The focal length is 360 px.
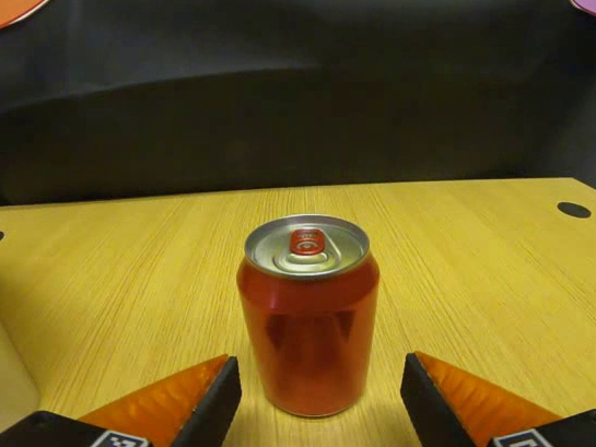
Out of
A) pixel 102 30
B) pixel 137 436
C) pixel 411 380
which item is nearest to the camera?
pixel 137 436

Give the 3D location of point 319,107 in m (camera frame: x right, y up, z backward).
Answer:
(0.025, 0.161, -0.406)

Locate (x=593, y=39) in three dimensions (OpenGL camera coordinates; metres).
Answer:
(0.480, 0.353, -0.343)

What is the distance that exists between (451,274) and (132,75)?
43.1cm

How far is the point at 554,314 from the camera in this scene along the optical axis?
0.706 feet

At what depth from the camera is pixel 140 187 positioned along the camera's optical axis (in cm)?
45.2

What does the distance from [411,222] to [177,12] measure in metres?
0.395

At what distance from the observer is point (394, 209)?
399 millimetres

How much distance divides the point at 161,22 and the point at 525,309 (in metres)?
0.505

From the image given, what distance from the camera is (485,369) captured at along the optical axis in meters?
0.182

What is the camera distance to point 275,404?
17.4 centimetres

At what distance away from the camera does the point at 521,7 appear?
0.325 meters

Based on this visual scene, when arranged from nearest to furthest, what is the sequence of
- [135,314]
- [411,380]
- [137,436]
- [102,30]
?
[137,436] < [411,380] < [135,314] < [102,30]

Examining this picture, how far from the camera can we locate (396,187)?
45.5 centimetres

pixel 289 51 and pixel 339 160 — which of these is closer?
pixel 289 51

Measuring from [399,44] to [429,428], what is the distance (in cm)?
43.0

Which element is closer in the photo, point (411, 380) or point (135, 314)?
point (411, 380)

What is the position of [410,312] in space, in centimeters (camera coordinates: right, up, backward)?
(8.3, -7.5, -24.2)

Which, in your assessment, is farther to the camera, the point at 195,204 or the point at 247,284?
the point at 195,204

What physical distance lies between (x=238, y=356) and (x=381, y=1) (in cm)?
44.0

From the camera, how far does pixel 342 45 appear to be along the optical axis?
363mm

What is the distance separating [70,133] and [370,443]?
1.637 feet

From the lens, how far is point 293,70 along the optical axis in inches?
14.85
